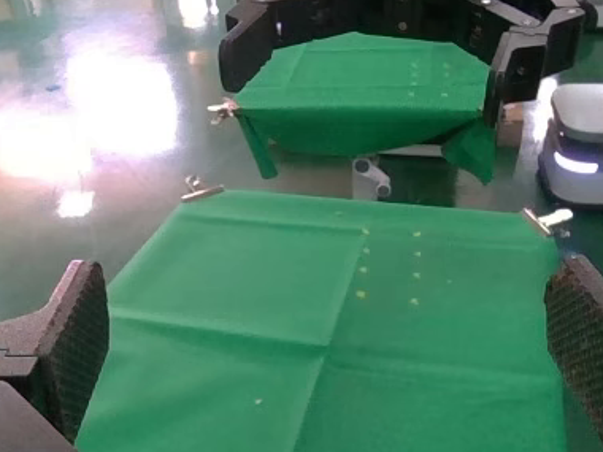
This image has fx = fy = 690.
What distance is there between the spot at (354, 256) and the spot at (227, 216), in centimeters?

20.8 cm

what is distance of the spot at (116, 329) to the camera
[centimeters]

81.5 cm

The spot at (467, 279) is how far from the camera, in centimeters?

88.5 cm

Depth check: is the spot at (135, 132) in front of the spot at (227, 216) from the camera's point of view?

no

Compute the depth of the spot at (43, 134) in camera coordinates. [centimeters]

283.6 cm

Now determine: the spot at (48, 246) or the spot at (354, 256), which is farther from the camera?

the spot at (48, 246)

